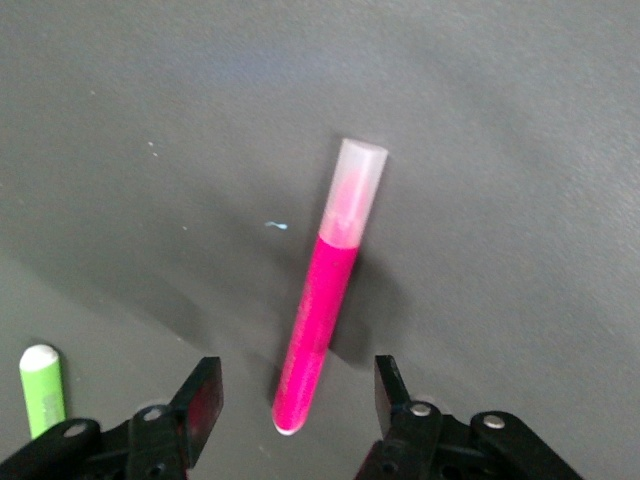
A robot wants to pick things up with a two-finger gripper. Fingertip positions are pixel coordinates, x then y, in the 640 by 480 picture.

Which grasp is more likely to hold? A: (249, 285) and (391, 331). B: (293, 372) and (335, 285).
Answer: A

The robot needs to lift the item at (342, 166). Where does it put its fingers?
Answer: [[275, 290], [366, 318]]

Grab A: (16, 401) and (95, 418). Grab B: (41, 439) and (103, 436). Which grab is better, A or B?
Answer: A

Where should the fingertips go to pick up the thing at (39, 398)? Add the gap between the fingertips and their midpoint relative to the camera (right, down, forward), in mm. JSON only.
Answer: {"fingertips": [[31, 311], [56, 443]], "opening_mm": 88, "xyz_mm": [-146, 73, 201]}

